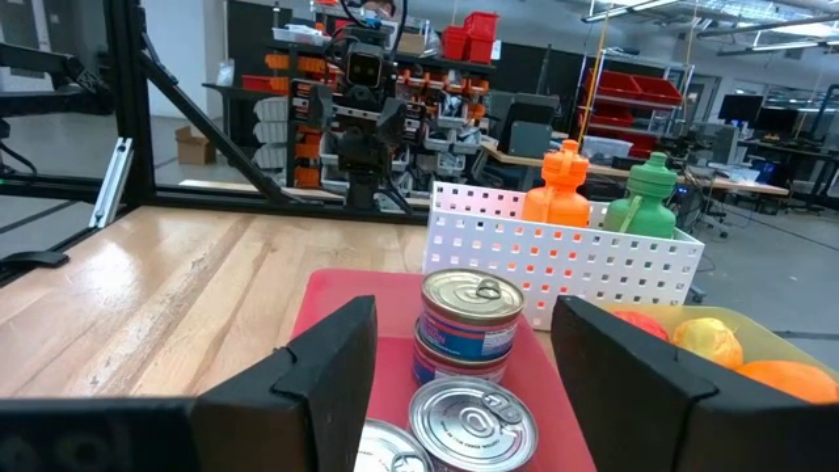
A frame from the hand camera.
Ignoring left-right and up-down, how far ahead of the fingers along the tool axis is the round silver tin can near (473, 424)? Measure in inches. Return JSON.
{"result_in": 4.8}
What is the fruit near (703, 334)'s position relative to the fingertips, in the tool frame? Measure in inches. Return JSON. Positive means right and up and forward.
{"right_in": 8.7, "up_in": -5.6, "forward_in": 8.0}
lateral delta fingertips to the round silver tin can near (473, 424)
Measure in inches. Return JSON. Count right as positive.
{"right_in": 0.9}
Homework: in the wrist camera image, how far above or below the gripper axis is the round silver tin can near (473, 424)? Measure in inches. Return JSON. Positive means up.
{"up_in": -6.1}
